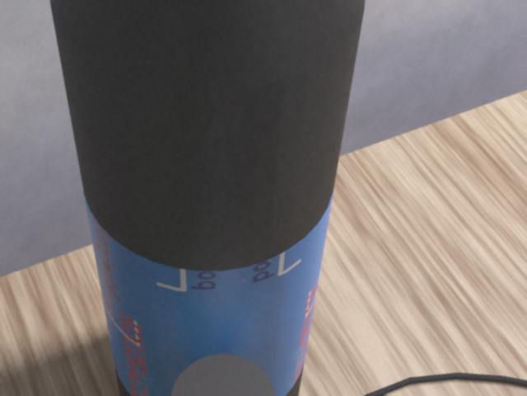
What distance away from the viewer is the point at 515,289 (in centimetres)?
45.9

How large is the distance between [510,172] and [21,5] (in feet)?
0.972

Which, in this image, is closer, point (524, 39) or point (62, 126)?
point (62, 126)

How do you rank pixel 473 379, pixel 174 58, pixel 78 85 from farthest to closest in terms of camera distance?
pixel 473 379 > pixel 78 85 > pixel 174 58

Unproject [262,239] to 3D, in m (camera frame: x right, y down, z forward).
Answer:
(0.000, 0.013, 0.262)

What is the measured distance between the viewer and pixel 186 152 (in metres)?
0.227

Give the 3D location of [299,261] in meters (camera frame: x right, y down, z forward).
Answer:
(0.012, 0.022, 0.288)

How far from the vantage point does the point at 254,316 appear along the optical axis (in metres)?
0.296

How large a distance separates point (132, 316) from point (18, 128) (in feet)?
0.682

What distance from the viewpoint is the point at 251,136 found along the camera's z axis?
0.737 ft

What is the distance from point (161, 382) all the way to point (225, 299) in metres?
0.069

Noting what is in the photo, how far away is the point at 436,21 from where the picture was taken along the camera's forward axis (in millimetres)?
581

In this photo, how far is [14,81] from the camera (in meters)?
0.450

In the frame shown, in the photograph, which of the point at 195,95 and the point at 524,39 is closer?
the point at 195,95

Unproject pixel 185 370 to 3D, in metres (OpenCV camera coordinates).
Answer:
(-0.023, 0.050, 0.247)

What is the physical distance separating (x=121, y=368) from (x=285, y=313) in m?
0.087

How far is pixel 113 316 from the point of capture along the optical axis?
32.3cm

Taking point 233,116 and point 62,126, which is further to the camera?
point 62,126

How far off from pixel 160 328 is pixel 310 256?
5.9 cm

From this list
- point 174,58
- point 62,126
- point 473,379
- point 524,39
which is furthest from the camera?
point 524,39

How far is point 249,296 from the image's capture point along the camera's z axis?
284 millimetres

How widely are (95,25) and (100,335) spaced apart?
0.811ft

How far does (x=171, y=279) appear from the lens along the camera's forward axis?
274 mm
